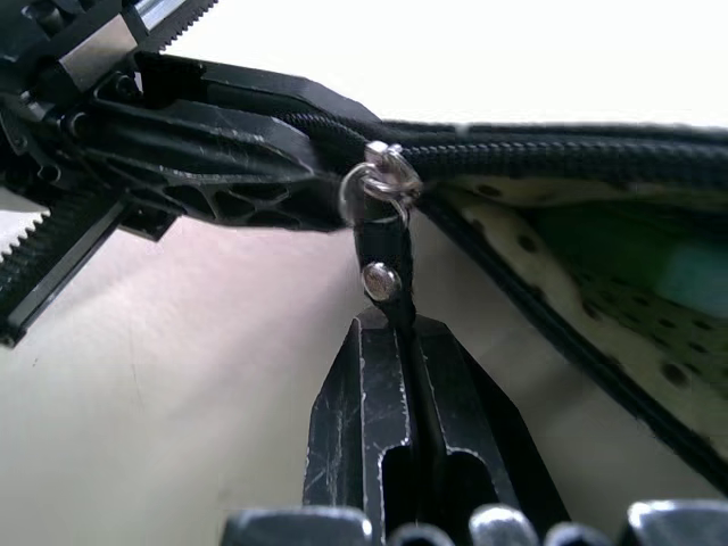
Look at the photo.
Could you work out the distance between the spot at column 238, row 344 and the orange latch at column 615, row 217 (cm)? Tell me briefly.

This photo doesn't show any orange latch.

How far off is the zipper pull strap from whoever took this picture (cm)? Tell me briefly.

Depth: 7.6 cm.

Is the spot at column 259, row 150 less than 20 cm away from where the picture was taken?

yes

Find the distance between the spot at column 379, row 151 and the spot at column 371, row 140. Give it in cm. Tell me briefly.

Around 0.5 cm, point to point.

